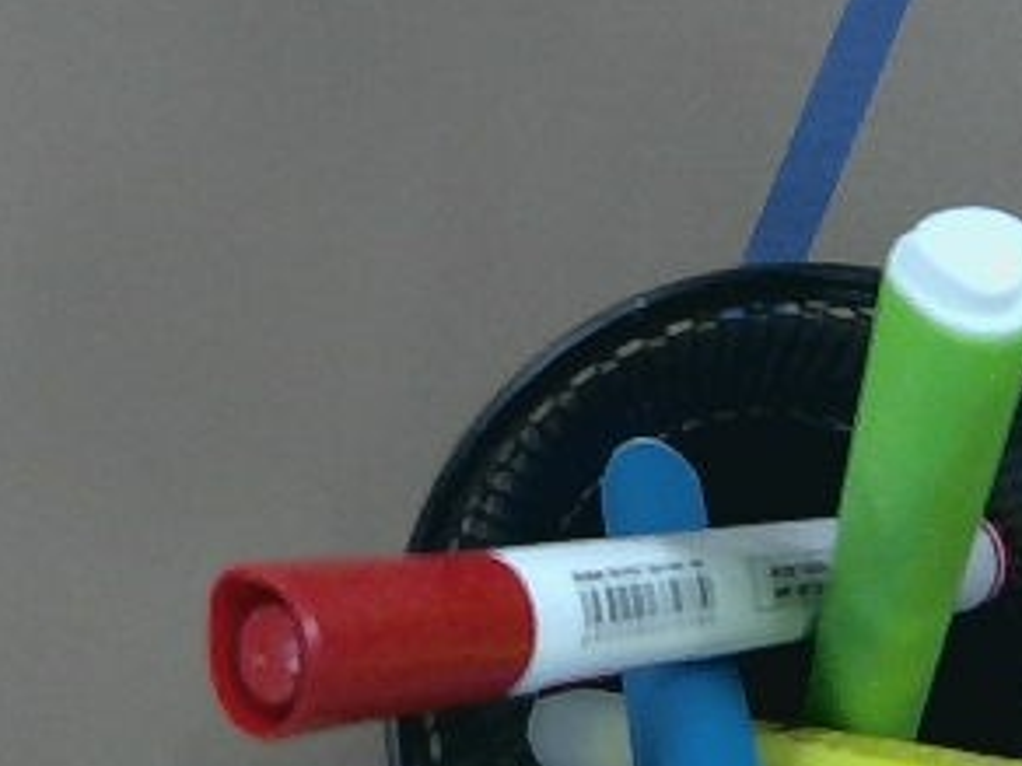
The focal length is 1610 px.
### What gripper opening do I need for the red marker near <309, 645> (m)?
0.014

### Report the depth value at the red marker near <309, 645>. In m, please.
0.144

